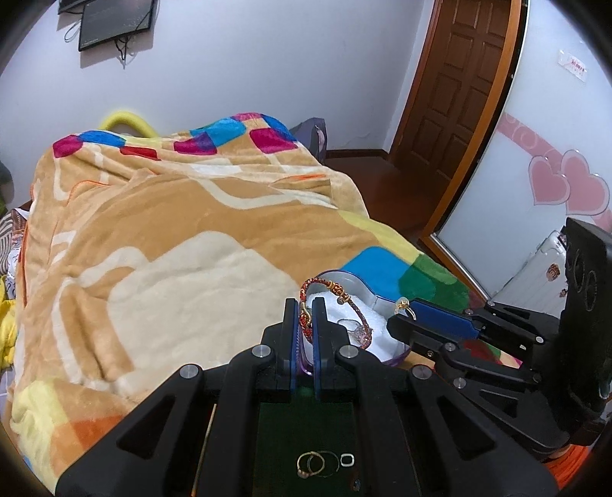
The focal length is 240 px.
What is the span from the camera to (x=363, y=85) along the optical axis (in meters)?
1.401

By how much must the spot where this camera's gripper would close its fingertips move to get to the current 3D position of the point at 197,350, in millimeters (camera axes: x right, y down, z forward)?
(-87, 48, 31)

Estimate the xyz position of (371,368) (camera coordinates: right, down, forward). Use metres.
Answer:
(0.022, 0.041, 0.069)

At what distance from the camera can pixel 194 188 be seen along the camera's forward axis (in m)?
0.274

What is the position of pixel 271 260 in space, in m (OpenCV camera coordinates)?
(-0.036, 0.015, 0.242)

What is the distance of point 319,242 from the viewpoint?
0.876 feet

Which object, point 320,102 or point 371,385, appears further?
point 320,102

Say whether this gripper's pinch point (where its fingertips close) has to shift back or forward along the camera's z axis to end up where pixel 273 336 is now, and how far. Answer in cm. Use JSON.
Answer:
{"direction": "back", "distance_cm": 3.9}

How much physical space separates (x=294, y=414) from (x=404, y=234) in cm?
130.0

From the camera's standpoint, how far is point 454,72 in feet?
3.599

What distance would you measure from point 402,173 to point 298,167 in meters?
1.675

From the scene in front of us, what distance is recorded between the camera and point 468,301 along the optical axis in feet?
0.809

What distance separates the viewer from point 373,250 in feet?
0.907

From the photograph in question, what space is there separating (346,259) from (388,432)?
0.219 m

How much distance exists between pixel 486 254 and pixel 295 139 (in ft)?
3.313

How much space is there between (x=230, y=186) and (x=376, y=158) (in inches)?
79.07

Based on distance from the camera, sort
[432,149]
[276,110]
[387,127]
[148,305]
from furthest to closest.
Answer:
[387,127] → [432,149] → [276,110] → [148,305]

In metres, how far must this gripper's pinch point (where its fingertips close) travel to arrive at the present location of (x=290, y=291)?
0.092

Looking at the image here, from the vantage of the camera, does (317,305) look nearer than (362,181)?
Yes

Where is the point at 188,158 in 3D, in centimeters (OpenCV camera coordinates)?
(-29.4, -22.2, 50.7)

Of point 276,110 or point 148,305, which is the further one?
point 276,110

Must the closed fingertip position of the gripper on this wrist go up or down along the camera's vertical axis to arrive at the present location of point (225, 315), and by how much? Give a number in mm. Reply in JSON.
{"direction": "down", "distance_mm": 25}

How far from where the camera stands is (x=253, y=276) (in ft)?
0.738

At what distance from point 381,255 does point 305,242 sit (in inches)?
3.66

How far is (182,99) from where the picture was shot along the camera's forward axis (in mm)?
937

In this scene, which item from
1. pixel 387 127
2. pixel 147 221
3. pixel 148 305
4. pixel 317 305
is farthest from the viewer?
pixel 387 127

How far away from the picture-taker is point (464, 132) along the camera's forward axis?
1.259 meters
